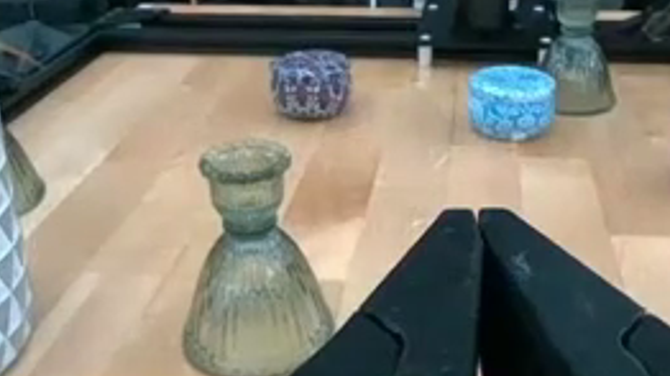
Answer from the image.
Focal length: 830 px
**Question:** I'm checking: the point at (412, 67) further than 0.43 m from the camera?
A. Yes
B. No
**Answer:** A

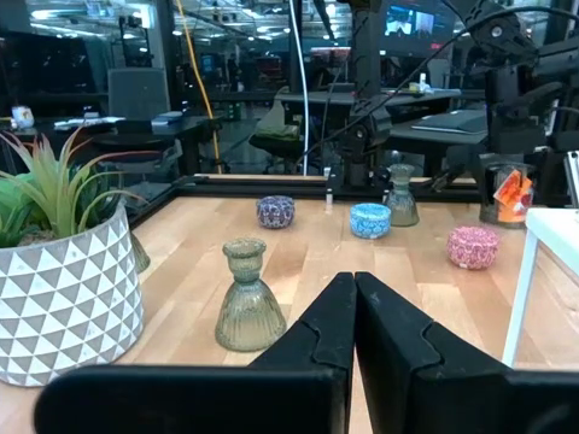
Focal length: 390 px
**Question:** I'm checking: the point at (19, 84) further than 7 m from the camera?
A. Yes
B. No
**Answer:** B

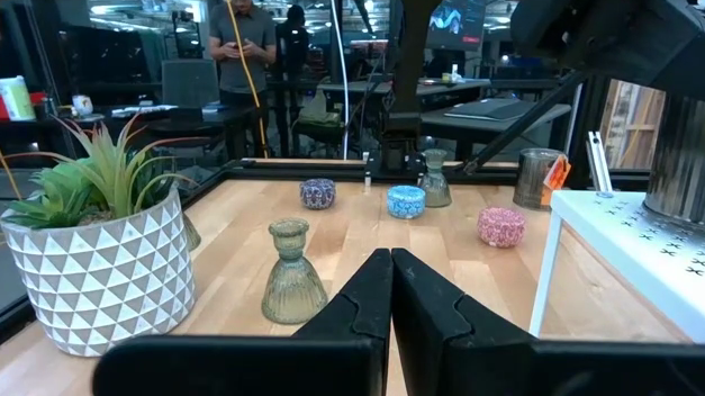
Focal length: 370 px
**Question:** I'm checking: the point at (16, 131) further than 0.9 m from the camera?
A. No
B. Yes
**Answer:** B

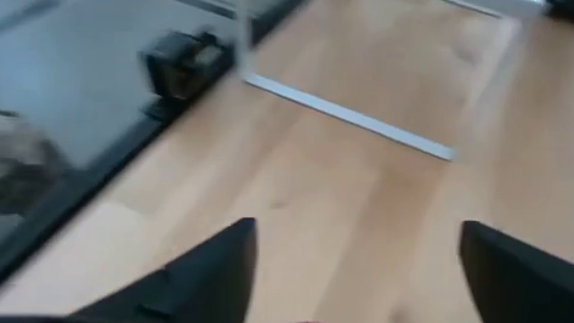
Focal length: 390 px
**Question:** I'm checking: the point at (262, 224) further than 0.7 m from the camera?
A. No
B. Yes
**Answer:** A

